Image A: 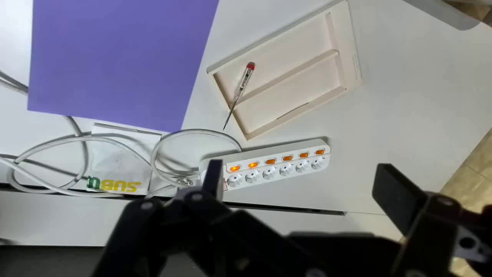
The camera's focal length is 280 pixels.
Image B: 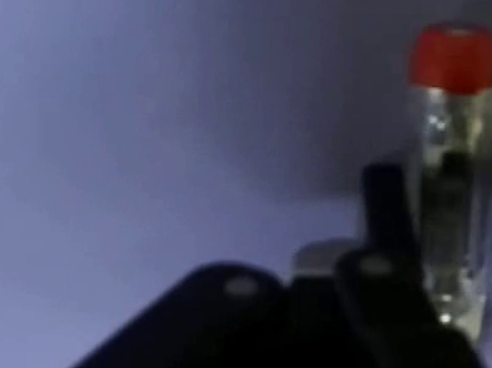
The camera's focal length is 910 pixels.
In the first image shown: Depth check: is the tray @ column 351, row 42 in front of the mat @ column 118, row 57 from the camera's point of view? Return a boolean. False
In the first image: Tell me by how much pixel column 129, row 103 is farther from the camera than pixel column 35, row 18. 10.6 centimeters
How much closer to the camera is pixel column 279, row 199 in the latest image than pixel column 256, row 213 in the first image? 60.8 centimeters
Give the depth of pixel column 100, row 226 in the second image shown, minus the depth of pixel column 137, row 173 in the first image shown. -41.9 centimeters
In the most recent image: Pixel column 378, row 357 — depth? 10.0 centimeters
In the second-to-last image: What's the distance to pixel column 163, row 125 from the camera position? 57.0 centimeters
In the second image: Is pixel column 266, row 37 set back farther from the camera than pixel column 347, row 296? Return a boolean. True
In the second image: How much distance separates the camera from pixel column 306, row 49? 16.1 centimeters
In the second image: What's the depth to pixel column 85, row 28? 16.0 centimeters
